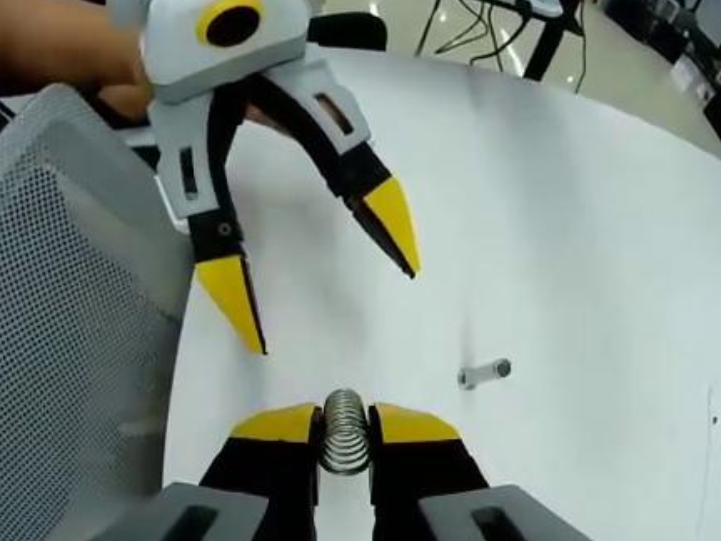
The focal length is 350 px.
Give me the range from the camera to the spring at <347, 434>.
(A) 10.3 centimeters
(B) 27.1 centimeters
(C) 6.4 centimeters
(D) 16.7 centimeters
A

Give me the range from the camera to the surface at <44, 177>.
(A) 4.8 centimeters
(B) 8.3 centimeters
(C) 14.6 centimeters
C

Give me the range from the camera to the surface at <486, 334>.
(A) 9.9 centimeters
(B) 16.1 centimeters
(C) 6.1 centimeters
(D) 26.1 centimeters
D

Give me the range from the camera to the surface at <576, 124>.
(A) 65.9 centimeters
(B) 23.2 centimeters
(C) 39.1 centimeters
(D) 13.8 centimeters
C

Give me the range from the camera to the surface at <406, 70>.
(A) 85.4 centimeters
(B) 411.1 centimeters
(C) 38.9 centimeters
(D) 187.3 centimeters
C

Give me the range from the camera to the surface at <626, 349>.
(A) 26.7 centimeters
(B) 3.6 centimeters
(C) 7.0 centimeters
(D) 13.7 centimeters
A

